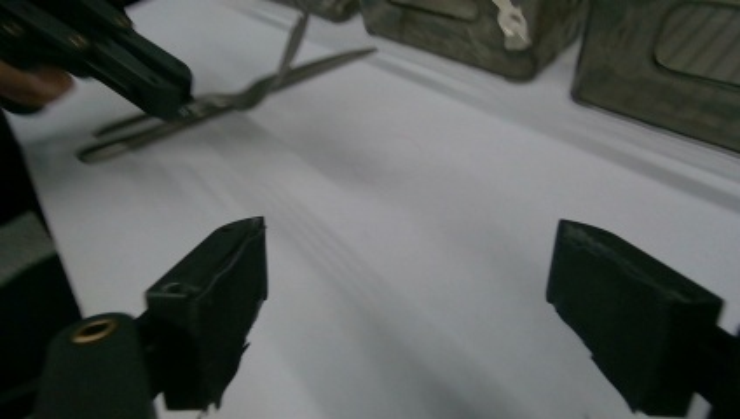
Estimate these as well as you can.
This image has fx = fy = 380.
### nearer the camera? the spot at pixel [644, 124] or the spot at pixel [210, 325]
The spot at pixel [210, 325].

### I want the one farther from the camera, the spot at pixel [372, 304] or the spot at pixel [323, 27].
The spot at pixel [323, 27].

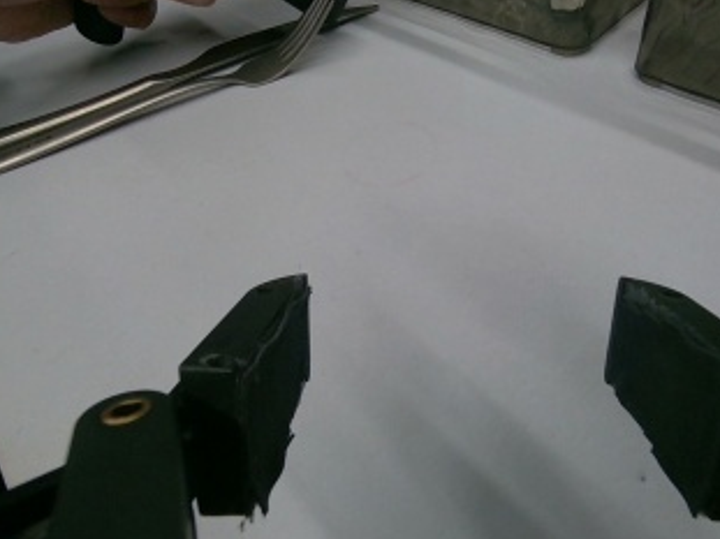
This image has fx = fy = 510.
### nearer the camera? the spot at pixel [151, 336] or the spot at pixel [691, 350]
The spot at pixel [691, 350].

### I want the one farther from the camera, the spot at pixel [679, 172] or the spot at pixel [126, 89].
The spot at pixel [126, 89].

